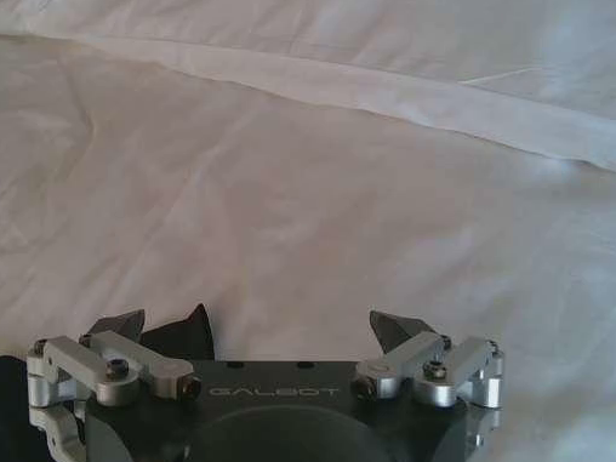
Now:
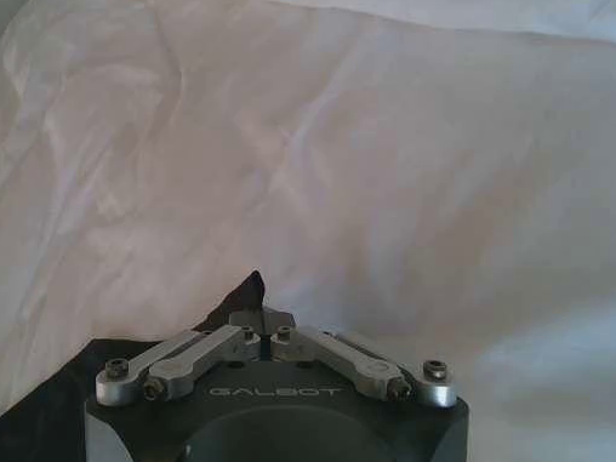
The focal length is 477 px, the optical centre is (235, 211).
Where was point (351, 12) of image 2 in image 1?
[242, 86]
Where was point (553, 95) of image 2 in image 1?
[377, 153]
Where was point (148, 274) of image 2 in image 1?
[50, 296]
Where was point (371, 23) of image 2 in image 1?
[257, 96]
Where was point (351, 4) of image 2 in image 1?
[242, 80]
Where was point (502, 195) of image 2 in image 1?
[344, 221]
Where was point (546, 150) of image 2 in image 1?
[372, 190]
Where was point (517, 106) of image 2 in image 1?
[355, 160]
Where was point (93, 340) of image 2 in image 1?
out of view
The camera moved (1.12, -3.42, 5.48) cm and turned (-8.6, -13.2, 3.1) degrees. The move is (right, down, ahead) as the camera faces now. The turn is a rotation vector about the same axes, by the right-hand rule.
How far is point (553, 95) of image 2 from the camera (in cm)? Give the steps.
Match in image 1: (377, 153)
Lens distortion: small
Without the rotation = (377, 153) rotated by (8.6, 13.2, -3.1) degrees = (509, 56)
Shift in x = 509 − 553 = -44 px
Pixels from centre = 509 − 235 = 274 px
Depth = (focal length × move right − pixels from centre × move ahead) / shift = (477 × 1.12 − 274 × 5.48) / (-44) = (534.24 − 1501.52) / (-44) = -967.28 / (-44) = 22.0 cm
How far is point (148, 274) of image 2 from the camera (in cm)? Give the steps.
Match in image 1: (50, 296)
Lens distortion: small
Without the rotation = (50, 296) rotated by (8.6, 13.2, -3.1) degrees = (173, 227)
Shift in y = 227 − 274 = -47 px
Pixels from centre = 227 − 211 = 16 px
Depth = (focal length × move down − pixels from centre × move ahead) / shift = (477 × (-3.42) − 16 × 5.48) / (-47) = (-1631.34 − 87.68) / (-47) = -1719.02 / (-47) = 36.6 cm
